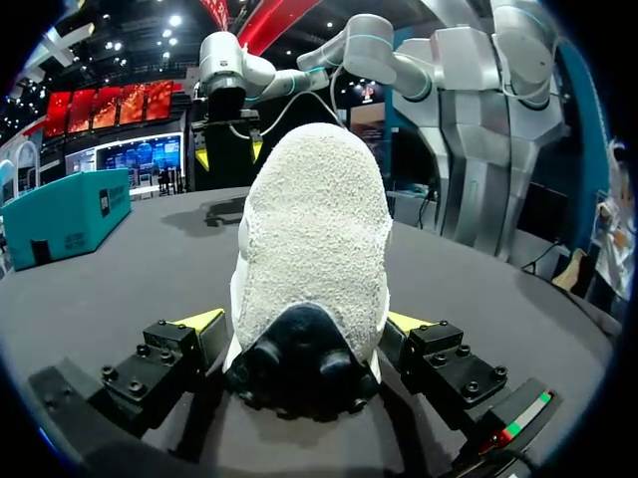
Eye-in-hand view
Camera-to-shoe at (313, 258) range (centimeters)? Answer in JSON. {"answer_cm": 5.4}
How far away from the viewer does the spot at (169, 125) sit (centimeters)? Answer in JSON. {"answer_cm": 438.0}
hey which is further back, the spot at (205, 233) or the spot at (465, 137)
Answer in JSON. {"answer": "spot at (465, 137)"}
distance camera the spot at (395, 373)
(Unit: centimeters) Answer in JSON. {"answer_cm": 10.5}
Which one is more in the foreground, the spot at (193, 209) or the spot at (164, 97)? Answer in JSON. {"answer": "spot at (193, 209)"}
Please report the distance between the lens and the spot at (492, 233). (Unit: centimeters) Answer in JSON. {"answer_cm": 48.8}
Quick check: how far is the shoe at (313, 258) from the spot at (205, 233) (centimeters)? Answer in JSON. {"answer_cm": 33.6}
